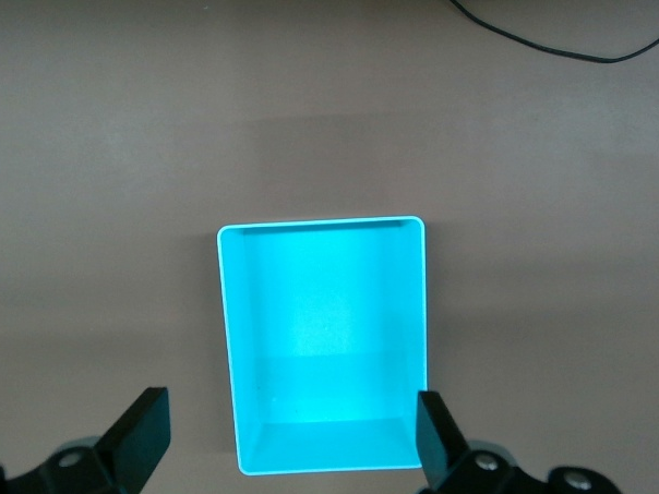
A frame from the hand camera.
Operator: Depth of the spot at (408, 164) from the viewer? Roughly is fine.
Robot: 565 mm
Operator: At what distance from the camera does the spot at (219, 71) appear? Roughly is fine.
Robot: 549 mm
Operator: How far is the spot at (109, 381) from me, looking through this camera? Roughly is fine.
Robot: 606 mm
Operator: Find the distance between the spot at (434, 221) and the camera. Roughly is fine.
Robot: 575 mm
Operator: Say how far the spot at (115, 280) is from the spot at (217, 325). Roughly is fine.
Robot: 157 mm
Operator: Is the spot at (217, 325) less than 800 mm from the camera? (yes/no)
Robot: yes
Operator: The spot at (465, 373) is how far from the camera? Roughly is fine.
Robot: 603 mm
